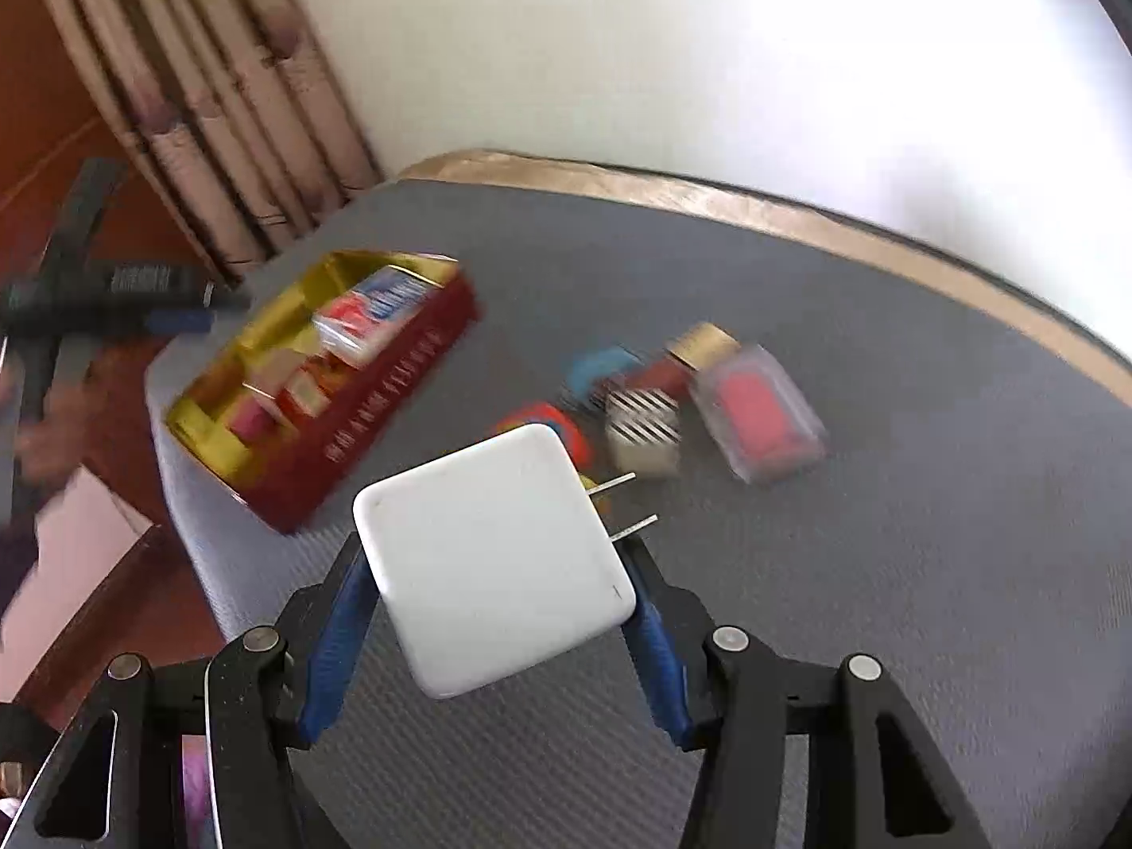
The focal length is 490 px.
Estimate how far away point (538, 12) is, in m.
0.411
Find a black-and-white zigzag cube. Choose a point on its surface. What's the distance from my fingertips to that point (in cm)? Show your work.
Where the fingertips would meet: at (499, 553), depth ≈ 12.9 cm
Black-and-white zigzag cube: at (640, 417), depth ≈ 23.1 cm
Ahead = object depth − fingertip depth = 23.1 − 12.9 = 10.2 cm
Right of the fingertips ≈ 7.0 cm
Down from the fingertips ≈ -3.7 cm
Straight-line distance = √(ahead² + right² + down²) = √(10.2² + 7.0² + (-3.7)²) = 12.9 cm
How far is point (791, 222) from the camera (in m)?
0.348
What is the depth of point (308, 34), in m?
0.686
